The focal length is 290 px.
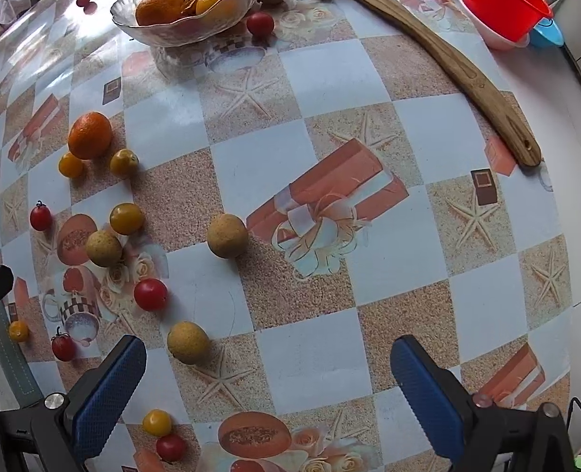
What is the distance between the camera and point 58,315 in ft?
0.613

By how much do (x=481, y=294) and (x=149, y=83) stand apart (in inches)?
11.79

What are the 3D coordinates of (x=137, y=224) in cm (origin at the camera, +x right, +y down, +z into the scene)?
(-10.3, -0.9, 17.8)

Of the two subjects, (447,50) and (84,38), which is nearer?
(447,50)

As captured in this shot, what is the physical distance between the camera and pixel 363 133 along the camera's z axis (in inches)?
7.23

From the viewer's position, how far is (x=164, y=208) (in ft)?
0.616

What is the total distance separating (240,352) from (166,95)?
198 millimetres

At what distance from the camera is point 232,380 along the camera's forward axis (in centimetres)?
17.5

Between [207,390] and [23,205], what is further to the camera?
[23,205]

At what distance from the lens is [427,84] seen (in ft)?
0.602

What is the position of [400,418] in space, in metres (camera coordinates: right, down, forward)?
(0.080, 0.125, 0.164)

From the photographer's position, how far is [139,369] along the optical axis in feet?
0.299

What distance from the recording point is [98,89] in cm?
20.1

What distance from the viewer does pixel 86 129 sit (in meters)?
0.164

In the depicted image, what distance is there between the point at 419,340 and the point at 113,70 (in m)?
0.334

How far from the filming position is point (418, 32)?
0.575 ft

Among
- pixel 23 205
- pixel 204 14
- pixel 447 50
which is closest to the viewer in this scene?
pixel 204 14

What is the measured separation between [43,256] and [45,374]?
0.119 m

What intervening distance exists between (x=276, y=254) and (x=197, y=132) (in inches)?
4.04

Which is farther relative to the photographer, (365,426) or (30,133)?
(30,133)

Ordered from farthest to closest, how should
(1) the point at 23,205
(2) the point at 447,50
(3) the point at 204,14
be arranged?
1. (1) the point at 23,205
2. (2) the point at 447,50
3. (3) the point at 204,14

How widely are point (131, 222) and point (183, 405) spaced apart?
136 mm

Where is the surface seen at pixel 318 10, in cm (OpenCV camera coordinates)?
(2.9, -19.4, 19.4)
